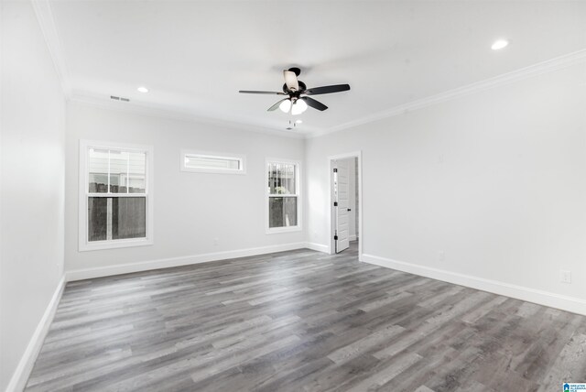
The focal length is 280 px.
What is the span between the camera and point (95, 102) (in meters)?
4.40

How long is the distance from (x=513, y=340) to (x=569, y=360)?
367 mm

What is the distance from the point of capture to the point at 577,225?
307cm

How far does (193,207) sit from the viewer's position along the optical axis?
5328 mm

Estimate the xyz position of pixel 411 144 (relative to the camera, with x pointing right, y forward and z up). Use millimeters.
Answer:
(2003, 4680, 874)

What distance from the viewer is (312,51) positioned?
2.96 meters

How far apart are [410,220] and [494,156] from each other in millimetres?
1538

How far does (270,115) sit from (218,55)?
2226 mm

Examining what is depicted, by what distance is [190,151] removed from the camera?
5.31 m

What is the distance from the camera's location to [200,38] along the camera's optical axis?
2.72 m

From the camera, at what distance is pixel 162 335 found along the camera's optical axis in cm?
259

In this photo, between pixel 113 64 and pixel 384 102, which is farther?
pixel 384 102

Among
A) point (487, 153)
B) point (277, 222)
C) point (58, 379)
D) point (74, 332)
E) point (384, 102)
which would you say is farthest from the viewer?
point (277, 222)

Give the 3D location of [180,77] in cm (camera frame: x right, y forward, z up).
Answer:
(-146, 361, 154)

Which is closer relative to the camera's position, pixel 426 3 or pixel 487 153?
pixel 426 3

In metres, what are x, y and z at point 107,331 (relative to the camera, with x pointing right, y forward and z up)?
(-1.80, 2.69, -1.31)

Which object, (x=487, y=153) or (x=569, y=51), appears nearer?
(x=569, y=51)

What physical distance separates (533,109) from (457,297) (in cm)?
250

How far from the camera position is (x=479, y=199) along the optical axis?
3.85 m

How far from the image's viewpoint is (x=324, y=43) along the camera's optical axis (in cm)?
281

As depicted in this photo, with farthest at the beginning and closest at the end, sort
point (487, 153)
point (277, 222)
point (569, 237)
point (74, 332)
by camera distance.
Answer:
point (277, 222) → point (487, 153) → point (569, 237) → point (74, 332)

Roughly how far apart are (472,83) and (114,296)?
18.2 feet

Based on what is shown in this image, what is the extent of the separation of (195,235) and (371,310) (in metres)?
3.57
